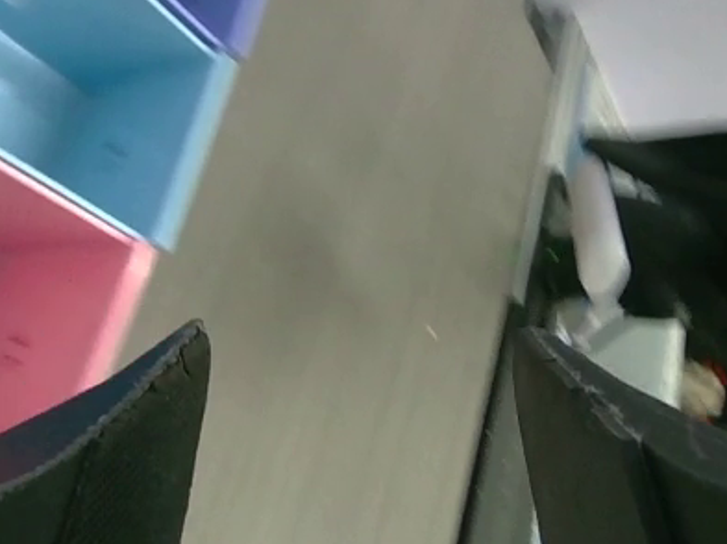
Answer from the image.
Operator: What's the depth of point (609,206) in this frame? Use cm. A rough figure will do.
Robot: 33 centimeters.
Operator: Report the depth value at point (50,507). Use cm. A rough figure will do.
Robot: 7 centimeters.
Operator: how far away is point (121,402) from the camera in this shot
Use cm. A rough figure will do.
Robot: 10 centimeters.
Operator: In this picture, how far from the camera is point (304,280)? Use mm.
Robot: 398 millimeters.
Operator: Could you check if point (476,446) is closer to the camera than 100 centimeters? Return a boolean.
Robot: True
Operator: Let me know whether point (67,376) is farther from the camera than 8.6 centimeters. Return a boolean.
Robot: True
